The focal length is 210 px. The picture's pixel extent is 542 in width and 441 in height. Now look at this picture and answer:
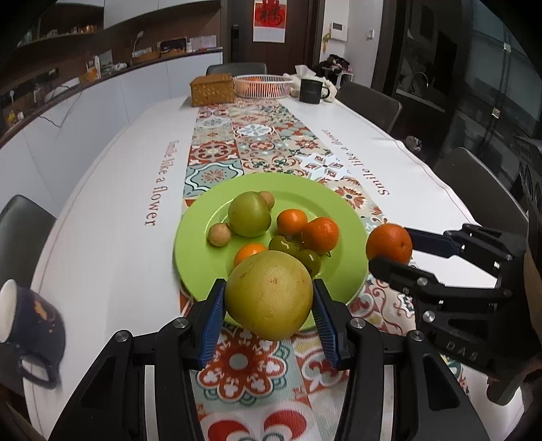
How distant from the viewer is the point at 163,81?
122.0cm

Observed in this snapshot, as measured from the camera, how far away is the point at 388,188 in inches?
13.15

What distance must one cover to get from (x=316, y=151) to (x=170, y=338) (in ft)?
1.365

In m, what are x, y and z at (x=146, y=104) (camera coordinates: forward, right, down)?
(1.308, -1.044, -1.072)

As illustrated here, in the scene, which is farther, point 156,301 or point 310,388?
point 156,301

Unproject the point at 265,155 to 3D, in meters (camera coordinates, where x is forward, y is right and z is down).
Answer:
(0.376, -0.006, -0.142)

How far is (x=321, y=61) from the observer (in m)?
1.567

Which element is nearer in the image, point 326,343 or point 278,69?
point 326,343

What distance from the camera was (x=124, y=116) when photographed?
4.065ft

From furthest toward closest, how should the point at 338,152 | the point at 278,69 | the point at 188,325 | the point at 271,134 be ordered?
the point at 278,69 → the point at 271,134 → the point at 338,152 → the point at 188,325

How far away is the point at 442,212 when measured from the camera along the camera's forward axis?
1.001 feet

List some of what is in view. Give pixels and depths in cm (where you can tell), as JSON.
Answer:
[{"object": "large yellow-green pomelo", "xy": [268, 294], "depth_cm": 8.9}, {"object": "white basket", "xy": [262, 84], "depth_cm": 63.7}, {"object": "orange", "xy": [389, 243], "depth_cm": 13.2}, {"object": "green plate", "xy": [204, 257], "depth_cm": 20.8}, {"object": "patterned runner", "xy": [257, 135], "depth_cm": 43.8}, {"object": "dark blue mug", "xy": [28, 325]}]

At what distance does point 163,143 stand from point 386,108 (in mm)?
726

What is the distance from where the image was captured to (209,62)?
1.226m

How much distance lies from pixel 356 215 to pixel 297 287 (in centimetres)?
18.8

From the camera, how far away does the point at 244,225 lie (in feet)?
0.701

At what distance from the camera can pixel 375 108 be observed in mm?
610

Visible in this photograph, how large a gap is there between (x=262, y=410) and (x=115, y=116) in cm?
183.0
